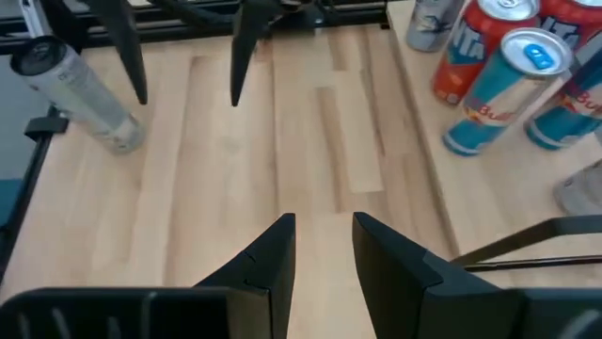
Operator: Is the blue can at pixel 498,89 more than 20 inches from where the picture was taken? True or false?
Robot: false
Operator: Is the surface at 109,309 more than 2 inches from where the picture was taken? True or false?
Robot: false
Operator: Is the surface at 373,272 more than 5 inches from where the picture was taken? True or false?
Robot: false
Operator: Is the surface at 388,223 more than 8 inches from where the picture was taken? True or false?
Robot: true
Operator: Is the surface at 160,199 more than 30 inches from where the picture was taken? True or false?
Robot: false
